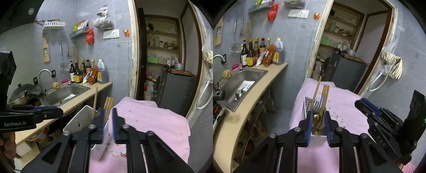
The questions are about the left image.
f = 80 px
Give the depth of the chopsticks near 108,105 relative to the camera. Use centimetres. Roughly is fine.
24 centimetres
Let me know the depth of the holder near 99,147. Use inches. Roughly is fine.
7 inches
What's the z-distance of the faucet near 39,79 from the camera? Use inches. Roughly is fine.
22 inches
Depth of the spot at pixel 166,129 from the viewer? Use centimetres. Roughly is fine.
29 centimetres
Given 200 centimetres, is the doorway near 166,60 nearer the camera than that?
yes
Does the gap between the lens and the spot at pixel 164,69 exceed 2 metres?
no
